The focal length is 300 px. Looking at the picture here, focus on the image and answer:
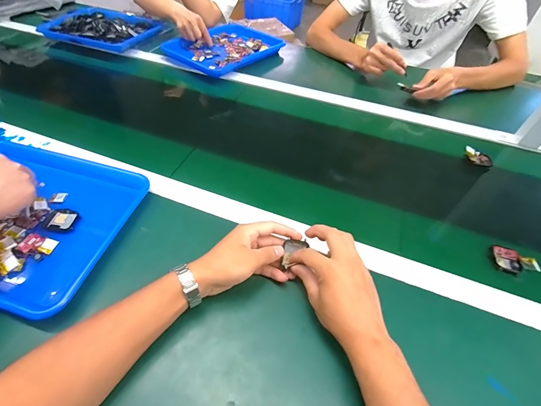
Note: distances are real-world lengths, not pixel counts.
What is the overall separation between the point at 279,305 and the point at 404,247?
0.232 metres

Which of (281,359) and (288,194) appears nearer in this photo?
(281,359)

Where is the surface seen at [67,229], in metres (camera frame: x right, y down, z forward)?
(-0.306, 0.039, 0.437)

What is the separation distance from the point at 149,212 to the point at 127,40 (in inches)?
23.94

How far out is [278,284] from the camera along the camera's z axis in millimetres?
425

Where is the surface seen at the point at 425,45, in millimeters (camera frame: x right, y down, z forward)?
(474, -490, 930)

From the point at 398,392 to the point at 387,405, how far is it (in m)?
0.016

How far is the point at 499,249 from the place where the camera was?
1.631ft

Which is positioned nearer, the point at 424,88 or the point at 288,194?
the point at 288,194

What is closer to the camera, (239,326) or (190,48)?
(239,326)

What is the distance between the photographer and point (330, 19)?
0.907 metres

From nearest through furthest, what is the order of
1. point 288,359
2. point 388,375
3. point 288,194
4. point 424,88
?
1. point 388,375
2. point 288,359
3. point 288,194
4. point 424,88

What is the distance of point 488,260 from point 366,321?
0.276m

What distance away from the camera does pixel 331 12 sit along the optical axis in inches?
35.43

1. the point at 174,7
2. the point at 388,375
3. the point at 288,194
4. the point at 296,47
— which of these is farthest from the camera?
the point at 296,47

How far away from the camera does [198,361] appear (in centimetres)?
35.7

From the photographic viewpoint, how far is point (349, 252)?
377 millimetres

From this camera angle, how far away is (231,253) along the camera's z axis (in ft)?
1.223

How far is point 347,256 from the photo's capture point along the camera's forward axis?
1.219 feet

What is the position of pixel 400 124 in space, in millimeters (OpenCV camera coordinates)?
(385, -240, 916)

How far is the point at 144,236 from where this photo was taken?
46.9 centimetres

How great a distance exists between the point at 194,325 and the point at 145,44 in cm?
86.7

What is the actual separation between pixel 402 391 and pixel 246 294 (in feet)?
0.640
